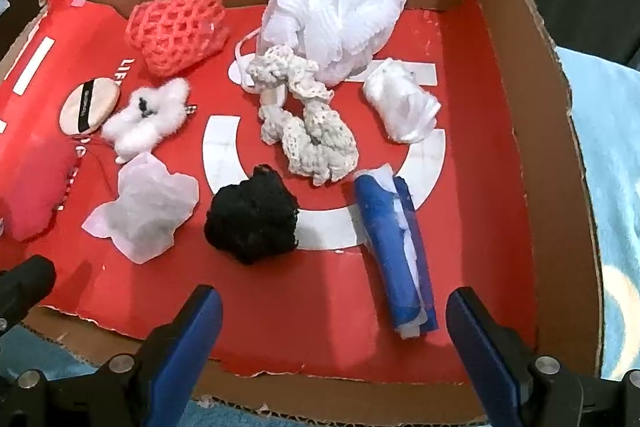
the blue roll at x=384, y=200 overall length	72 mm.
the blue roll at x=384, y=200 width	22 mm.
est. distance the blue roll at x=384, y=200 to the black scrunchie at x=250, y=223	57 mm.
the blue roll at x=384, y=200 camera range	151 mm.
